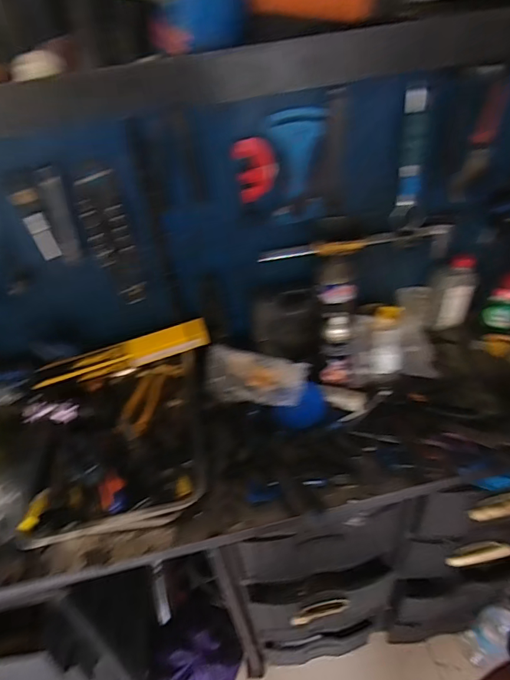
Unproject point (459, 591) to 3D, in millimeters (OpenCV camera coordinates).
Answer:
(479, 588, 1012)

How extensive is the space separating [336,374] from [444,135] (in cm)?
47.8

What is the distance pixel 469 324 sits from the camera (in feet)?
3.181

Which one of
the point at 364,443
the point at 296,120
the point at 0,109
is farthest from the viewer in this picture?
the point at 364,443

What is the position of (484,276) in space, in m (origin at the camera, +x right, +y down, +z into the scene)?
(0.500, -0.138, 0.940)

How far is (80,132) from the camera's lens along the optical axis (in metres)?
0.638

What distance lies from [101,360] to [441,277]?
0.732 meters

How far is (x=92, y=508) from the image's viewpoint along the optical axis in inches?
26.60

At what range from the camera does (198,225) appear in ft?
2.587

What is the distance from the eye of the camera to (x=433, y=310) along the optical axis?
97.5 centimetres

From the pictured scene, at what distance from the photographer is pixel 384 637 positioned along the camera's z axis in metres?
1.276

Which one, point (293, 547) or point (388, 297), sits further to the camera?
point (388, 297)

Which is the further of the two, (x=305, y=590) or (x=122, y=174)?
(x=305, y=590)

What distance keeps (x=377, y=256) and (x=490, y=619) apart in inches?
37.31

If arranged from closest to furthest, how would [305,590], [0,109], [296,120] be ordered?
[0,109] < [296,120] < [305,590]

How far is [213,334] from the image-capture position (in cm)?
92.0

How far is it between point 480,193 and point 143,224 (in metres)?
0.666

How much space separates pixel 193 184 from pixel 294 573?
29.12 inches

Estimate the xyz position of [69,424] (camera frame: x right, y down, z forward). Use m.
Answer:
(-0.342, 0.155, 0.796)

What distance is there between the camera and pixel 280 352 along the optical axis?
919 mm

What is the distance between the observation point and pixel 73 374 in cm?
84.8

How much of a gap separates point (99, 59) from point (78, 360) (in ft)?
1.733

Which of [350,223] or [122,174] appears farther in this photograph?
[350,223]
